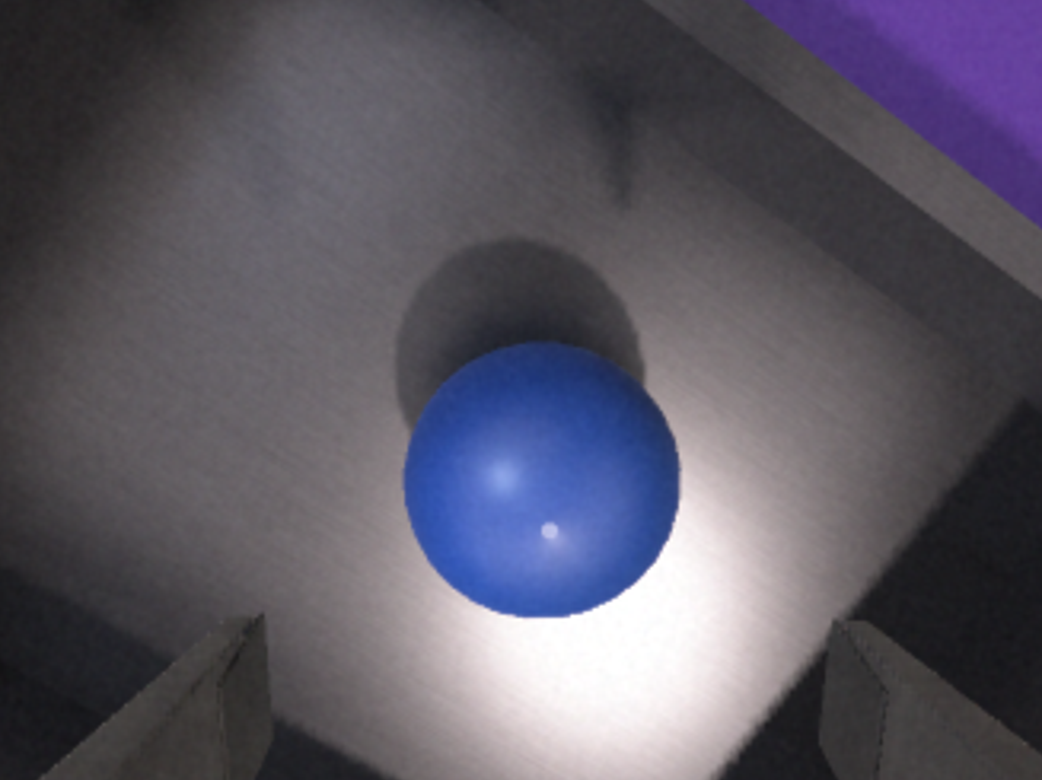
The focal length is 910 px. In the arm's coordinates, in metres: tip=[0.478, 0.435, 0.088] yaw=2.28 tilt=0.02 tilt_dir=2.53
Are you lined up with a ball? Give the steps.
Ball: at (543, 482)
Going straight down, the gripper lands at: (532, 521)
Error right in the image ≈ 0.002 m
Error up in the image ≈ 0.007 m
Image right, in the arm's axes = (cos(yaw), sin(yaw)) = (cos(2.28), sin(2.28)) = (-0.651, 0.759)
Image up, in the arm's axes = (-sin(yaw), cos(yaw)) = (-0.759, -0.651)
Move = error right × image right + error up × image up = 0.002 × (-0.651, 0.759) + 0.007 × (-0.759, -0.651) = (-0.007, -0.003) m
Goal = tip + move = (0.478, 0.435) + (-0.007, -0.003) = (0.471, 0.432) m
Distance to move = √((-0.007)² + (-0.003)²) = 0.008 m
Lined up (within 0.02 m)? 0.008 < 0.02, so yes
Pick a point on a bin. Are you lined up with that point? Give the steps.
Bin: at (154, 348)
Going straight down, the gripper lands at: (532, 521)
Error right in the image ≈ -0.085 m
Error up in the image ≈ 0.021 m
Image right, in the arm's axes = (cos(yaw), sin(yaw)) = (cos(2.28), sin(2.28)) = (-0.651, 0.759)
Image up, in the arm's axes = (-sin(yaw), cos(yaw)) = (-0.759, -0.651)
Move = error right × image right + error up × image up = -0.085 × (-0.651, 0.759) + 0.021 × (-0.759, -0.651) = (0.039, -0.078) m
Goal = tip + move = (0.478, 0.435) + (0.039, -0.078) = (0.517, 0.357) m
Distance to move = √(0.039² + (-0.078)²) = 0.087 m
Lined up (within 0.02 m)? 0.087 ≥ 0.02, so no
